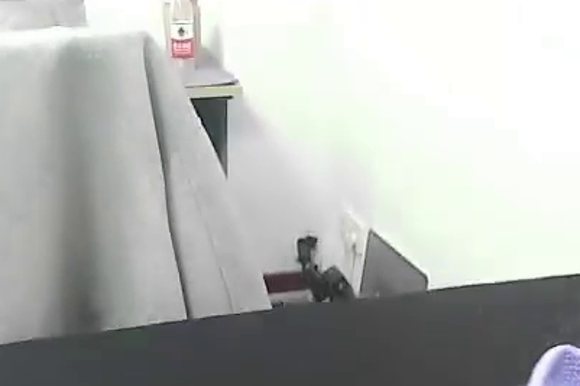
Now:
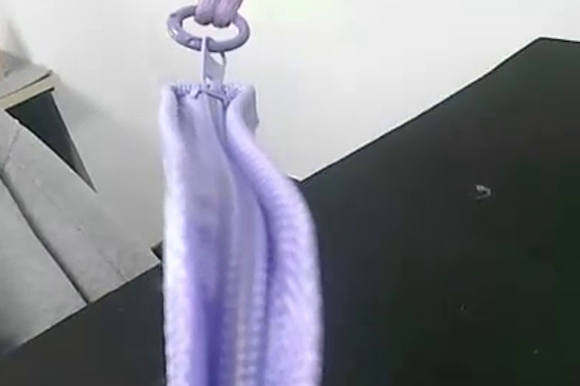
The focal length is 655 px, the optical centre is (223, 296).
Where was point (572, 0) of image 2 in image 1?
out of view
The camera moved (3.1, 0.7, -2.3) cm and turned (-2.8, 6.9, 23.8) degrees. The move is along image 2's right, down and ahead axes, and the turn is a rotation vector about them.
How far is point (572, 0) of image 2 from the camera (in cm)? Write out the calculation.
In image 1: out of view, so can't triangulate
Depth ≈ 77.8 cm
